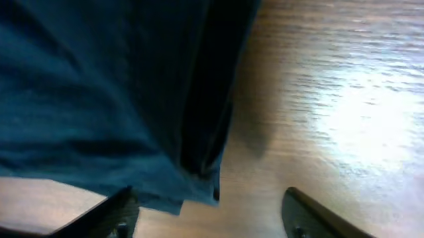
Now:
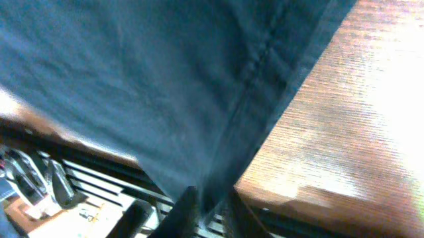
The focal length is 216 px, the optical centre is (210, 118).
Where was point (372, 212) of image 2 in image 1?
out of view
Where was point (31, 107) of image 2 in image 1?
out of view
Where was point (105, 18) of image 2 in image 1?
out of view
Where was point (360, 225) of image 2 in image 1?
out of view
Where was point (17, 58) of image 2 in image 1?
out of view
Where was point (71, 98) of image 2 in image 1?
out of view
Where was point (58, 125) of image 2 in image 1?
out of view
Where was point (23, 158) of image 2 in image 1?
out of view
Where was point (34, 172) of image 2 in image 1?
out of view
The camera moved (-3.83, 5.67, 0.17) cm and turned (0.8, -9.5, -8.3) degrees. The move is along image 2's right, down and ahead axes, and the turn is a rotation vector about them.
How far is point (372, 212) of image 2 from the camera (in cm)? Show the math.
In image 1: out of view, so can't triangulate
Depth by eye ≈ 14.9 cm
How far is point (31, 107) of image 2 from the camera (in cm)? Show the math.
In image 1: out of view, so can't triangulate
Depth by eye ≈ 24.7 cm
